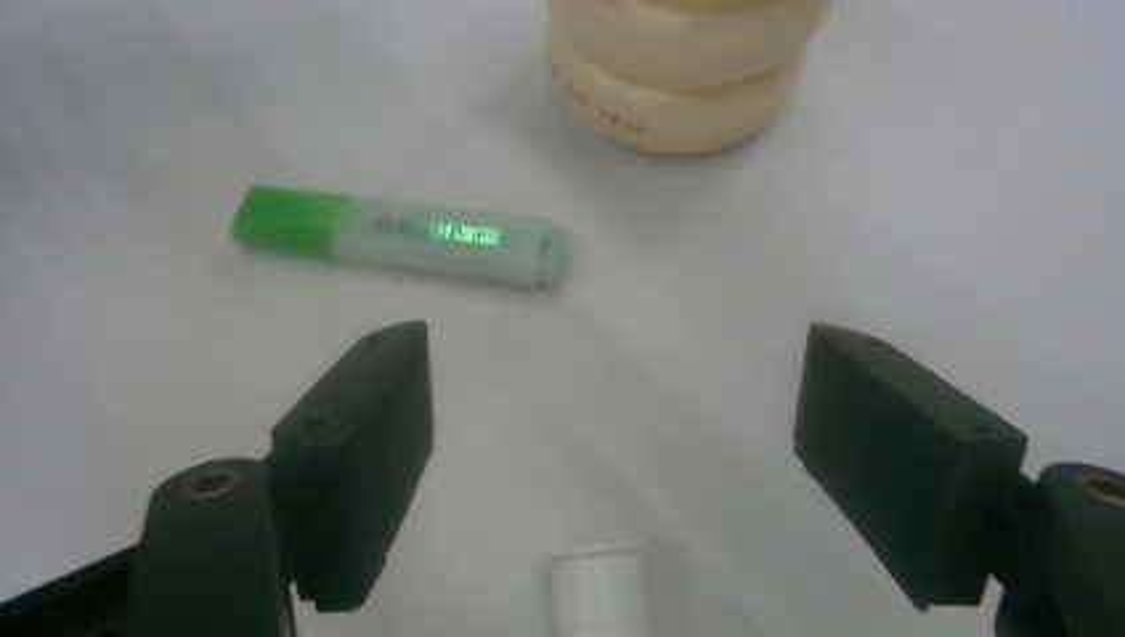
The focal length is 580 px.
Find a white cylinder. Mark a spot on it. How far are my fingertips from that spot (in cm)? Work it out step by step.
Where the fingertips would meet: at (607, 352), depth ≈ 11.2 cm
White cylinder: at (595, 571), depth ≈ 14.4 cm
Forward = object depth - fingertip depth = 14.4 - 11.2 = 3.2 cm
Right of the fingertips ≈ 0.0 cm
Down from the fingertips ≈ 5.7 cm
Distance = √(forward² + right² + down²) = √(3.2² + 0.0² + 5.7²) = 6.5 cm
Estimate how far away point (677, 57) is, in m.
0.183
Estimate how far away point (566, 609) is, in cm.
14.4
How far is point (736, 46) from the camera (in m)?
0.181
